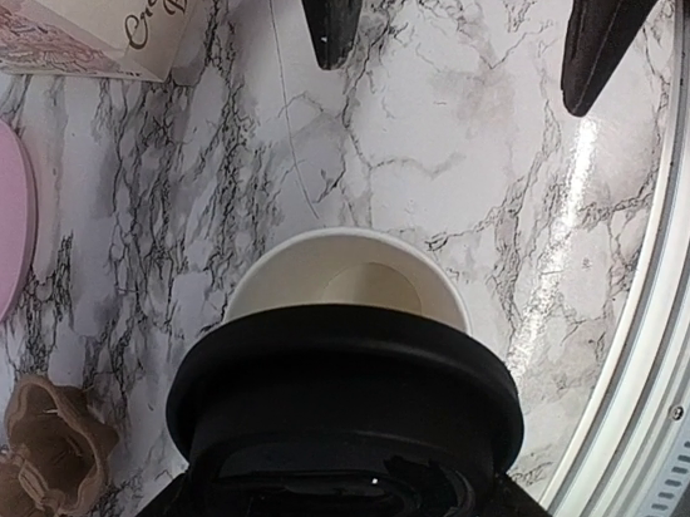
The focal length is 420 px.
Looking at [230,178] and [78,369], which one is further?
[78,369]

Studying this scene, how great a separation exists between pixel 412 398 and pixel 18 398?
31.7 centimetres

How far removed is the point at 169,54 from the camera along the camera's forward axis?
0.255 m

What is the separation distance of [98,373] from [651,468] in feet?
1.359

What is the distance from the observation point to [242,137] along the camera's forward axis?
0.839ft

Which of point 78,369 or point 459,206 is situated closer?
point 459,206

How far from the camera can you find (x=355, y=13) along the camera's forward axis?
0.322 ft

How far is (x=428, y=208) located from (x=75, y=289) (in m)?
0.259

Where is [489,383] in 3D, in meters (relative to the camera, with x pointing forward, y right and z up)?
(0.076, 0.028, -0.024)

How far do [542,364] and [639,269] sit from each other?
3.47 inches

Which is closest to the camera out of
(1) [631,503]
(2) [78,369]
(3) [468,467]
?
(3) [468,467]

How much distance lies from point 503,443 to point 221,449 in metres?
0.061

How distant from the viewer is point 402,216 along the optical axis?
0.243 m

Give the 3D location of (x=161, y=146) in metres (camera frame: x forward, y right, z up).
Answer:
(0.264, -0.125, 0.078)

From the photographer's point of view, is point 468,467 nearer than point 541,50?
Yes

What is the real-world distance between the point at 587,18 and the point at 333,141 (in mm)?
183

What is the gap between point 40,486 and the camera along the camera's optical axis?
0.240 metres

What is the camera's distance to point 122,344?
0.270 m

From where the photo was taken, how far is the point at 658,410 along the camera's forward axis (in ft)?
0.727

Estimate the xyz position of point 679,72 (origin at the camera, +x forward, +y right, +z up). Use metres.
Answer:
(0.215, 0.235, 0.134)

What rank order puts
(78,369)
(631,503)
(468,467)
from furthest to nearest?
(78,369) > (631,503) > (468,467)

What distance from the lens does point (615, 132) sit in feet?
0.733

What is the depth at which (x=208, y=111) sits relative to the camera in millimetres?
259
